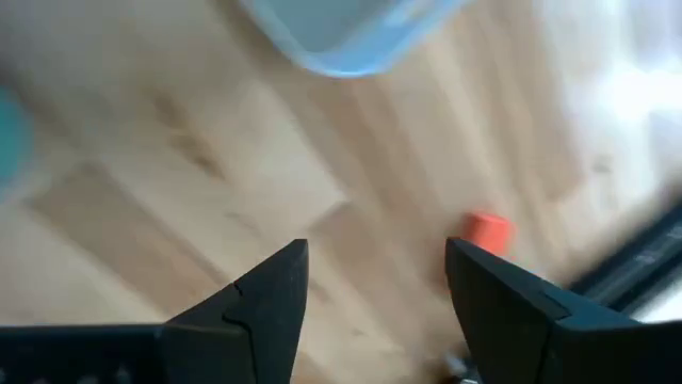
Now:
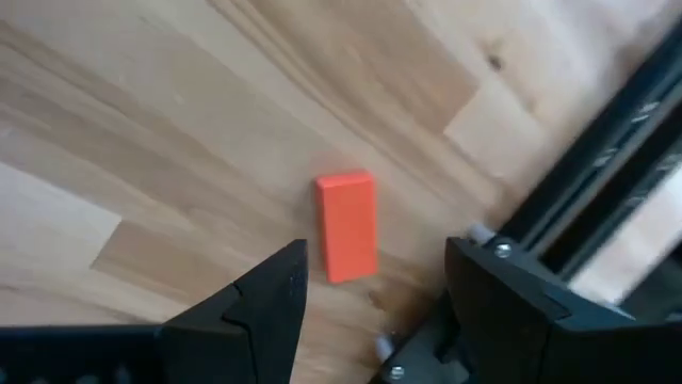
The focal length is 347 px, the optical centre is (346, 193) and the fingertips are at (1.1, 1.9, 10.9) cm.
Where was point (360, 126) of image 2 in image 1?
[511, 184]
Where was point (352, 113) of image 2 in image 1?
[510, 174]
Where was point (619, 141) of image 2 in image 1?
[659, 246]
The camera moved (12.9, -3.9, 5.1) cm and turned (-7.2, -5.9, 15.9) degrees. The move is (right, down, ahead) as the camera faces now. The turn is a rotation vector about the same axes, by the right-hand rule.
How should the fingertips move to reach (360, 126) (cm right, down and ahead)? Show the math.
Same point in image 1: (511, 184)
Lens distortion: small
Without the rotation = (511, 184) rotated by (7.2, 5.9, -15.9) degrees = (545, 85)
Parallax in x = 545 - 360 = 185 px
Pixels from centre = 545 - 346 = 199 px
Depth = (focal length * move right - pixels from centre * move ahead) / parallax = (347 * 12.9 - 199 * 5.1) / 185 = (4476.3 - 1014.9) / 185 = 3461.4 / 185 = 18.7 cm
Right of the camera = (x - centre x) * depth / focal length = (360 - 346) * 18.7 / 347 = 0.8 cm
Down from the camera = (y - centre y) * depth / focal length = (126 - 193) * 18.7 / 347 = -3.6 cm
From the fingertips = (right, down, depth) - fingertips = (0.8, -3.6, 18.7) - (1.1, 1.9, 10.9) = (-0.3, -5.5, 7.8) cm
Would the fingertips close on that exact spot? no
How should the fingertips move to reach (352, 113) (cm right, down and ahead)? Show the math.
Same point in image 1: (510, 174)
Lens distortion: small
Without the rotation = (510, 174) rotated by (7.2, 5.9, -15.9) degrees = (541, 75)
Parallax in x = 541 - 352 = 189 px
Pixels from centre = 541 - 346 = 195 px
Depth = (focal length * move right - pixels from centre * move ahead) / parallax = (347 * 12.9 - 195 * 5.1) / 189 = (4476.3 - 994.5) / 189 = 3481.8 / 189 = 18.4 cm
Right of the camera = (x - centre x) * depth / focal length = (352 - 346) * 18.4 / 347 = 0.3 cm
Down from the camera = (y - centre y) * depth / focal length = (113 - 193) * 18.4 / 347 = -4.2 cm
From the fingertips = (right, down, depth) - fingertips = (0.3, -4.2, 18.4) - (1.1, 1.9, 10.9) = (-0.8, -6.1, 7.5) cm
Would the fingertips close on that exact spot? no
